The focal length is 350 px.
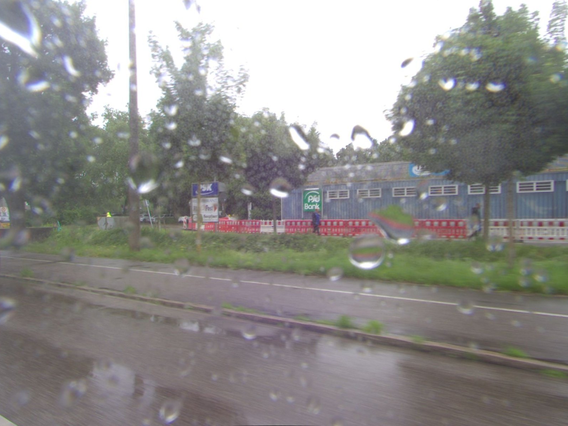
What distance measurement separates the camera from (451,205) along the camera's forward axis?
28.6 metres

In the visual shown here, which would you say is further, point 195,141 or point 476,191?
point 476,191

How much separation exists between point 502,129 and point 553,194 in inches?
951

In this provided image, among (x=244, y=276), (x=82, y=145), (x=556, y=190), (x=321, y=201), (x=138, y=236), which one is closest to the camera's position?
(x=244, y=276)

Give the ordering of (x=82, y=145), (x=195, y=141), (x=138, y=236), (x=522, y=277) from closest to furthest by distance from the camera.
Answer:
(x=522, y=277)
(x=195, y=141)
(x=138, y=236)
(x=82, y=145)

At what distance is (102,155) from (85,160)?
56.9 metres

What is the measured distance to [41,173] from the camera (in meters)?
15.5

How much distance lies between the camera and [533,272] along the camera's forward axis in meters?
7.00

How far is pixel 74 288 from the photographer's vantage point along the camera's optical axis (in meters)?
7.51

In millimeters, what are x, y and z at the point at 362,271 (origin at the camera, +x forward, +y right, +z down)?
(8145, 1822, 1300)

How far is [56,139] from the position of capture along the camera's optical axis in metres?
15.9

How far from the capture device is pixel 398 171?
107 feet

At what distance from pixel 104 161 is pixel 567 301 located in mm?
72028

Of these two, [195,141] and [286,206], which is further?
[286,206]

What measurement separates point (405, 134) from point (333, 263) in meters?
3.43

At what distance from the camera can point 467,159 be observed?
7.38 metres

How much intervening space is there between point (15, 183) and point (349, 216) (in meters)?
25.1

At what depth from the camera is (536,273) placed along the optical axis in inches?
275

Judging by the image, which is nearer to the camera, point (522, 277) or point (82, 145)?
point (522, 277)

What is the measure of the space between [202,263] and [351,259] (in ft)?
14.5

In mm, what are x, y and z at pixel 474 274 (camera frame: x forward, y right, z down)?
(7743, 4172, 1295)

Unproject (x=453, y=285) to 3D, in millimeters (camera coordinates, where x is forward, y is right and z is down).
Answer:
(7162, 3448, 1419)

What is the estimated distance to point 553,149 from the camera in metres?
6.69
